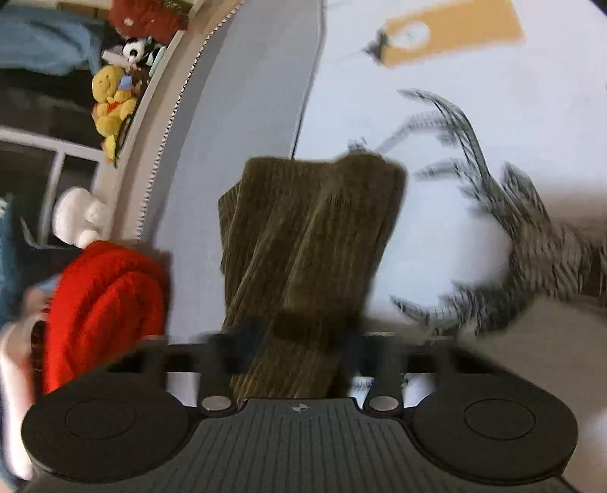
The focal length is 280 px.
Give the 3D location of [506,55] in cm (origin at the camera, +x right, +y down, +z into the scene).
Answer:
(12.1, -11.8, 10.2)

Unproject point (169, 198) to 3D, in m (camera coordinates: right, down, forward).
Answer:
(-0.307, -0.132, 0.600)

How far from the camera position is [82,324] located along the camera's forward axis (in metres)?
0.363

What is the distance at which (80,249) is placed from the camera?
1.778 ft

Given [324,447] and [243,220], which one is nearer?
[324,447]

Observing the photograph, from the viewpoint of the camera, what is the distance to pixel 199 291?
355 mm

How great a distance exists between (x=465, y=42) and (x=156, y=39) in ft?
4.067

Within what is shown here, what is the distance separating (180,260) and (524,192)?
1.512 ft

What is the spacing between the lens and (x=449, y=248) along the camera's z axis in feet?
0.417

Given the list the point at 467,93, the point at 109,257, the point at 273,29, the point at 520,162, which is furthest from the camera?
the point at 109,257

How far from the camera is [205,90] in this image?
1.932ft

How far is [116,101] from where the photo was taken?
0.851m

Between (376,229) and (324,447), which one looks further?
(376,229)

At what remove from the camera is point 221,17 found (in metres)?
0.744

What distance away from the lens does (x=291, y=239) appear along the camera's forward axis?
0.562ft

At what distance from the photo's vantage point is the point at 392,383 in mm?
64

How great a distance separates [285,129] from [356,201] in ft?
0.516

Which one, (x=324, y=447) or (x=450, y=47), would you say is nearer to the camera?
(x=324, y=447)

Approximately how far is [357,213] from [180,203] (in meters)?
0.448

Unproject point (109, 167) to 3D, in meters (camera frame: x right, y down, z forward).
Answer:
(-0.935, -0.426, 1.107)

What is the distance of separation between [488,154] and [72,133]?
6.555 ft

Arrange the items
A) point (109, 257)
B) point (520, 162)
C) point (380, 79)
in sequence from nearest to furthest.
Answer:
point (520, 162)
point (380, 79)
point (109, 257)

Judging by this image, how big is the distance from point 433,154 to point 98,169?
1882 mm
